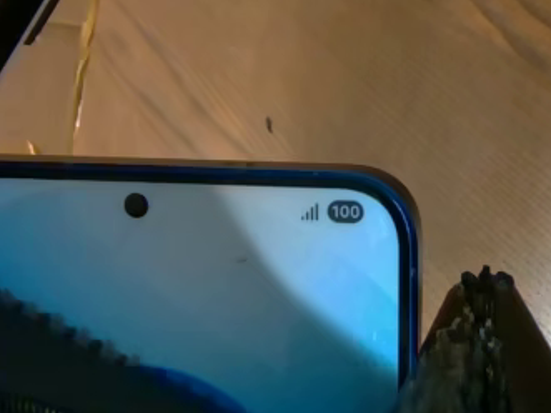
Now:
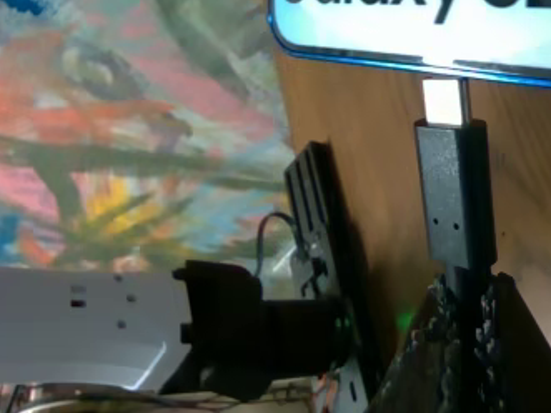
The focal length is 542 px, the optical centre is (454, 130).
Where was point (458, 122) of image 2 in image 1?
moved
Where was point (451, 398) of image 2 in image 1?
on the gripper
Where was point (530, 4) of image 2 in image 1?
moved
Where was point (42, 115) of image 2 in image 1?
out of view
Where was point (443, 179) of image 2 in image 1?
moved
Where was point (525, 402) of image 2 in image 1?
on the gripper
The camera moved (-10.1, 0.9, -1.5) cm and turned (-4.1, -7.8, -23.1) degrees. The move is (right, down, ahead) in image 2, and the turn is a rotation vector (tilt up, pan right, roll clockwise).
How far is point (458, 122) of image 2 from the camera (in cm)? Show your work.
Same point in image 1: it moved, so can't triangulate
Depth ≈ 9.0 cm
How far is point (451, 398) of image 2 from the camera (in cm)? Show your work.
Same point in image 1: it moves with the camera, so can't triangulate
Depth ≈ 6.6 cm
